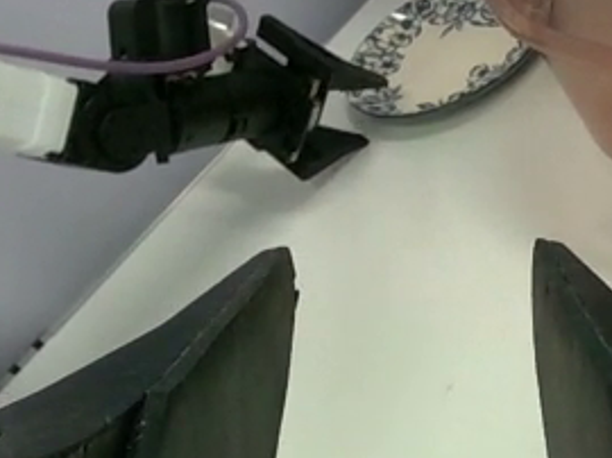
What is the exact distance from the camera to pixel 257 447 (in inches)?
4.88

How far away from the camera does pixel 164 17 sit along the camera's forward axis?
2.154ft

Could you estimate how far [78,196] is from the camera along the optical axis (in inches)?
37.16

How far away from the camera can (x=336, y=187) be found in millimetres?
800

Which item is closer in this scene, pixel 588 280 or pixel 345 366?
pixel 588 280

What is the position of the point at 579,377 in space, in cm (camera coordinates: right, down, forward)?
(3.1, 1.7, 9.9)

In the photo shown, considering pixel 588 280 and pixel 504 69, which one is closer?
pixel 588 280

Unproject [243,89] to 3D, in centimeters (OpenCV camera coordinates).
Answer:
(-4.8, -11.0, 71.4)

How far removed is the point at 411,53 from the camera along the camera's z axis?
881 millimetres

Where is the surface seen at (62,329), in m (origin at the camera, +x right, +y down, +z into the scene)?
(-0.221, 0.091, 0.881)

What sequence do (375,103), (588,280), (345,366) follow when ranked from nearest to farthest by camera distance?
(588,280) → (345,366) → (375,103)

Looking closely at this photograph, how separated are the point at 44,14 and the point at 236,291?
2.695ft

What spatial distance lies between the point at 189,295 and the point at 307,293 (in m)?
0.131

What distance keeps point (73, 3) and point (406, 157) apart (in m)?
0.369

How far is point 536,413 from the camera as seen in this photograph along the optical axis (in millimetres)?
532

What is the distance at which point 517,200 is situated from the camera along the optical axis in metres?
0.663

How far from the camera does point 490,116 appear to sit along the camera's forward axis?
74.9 cm

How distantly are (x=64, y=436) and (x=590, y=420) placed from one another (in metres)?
0.051

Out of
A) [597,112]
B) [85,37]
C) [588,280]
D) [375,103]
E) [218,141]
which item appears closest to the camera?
[588,280]

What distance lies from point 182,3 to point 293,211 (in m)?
0.223

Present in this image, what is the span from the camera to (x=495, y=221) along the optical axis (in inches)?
26.03

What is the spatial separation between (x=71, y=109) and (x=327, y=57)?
0.221 meters

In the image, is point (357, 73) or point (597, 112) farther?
point (357, 73)
